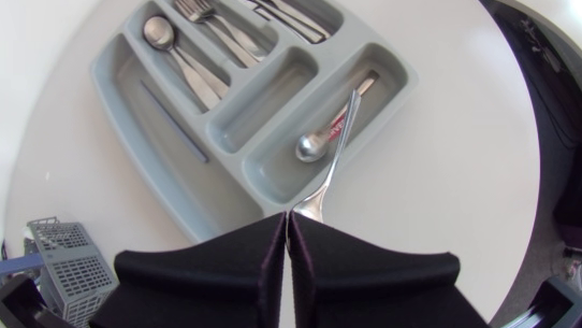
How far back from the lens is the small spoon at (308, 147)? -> It's roughly 242 millimeters from the lens.
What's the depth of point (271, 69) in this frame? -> Its depth is about 228 millimeters.
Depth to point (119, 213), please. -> Point (119, 213) sits about 289 millimeters away.
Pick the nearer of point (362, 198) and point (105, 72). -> Should be point (362, 198).
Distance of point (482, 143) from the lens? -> Its depth is about 222 millimeters.
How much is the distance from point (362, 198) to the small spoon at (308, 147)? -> The distance is about 75 millimeters.
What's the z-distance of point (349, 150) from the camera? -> The depth is 215 millimeters.
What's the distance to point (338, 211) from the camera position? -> The depth is 244 millimeters.
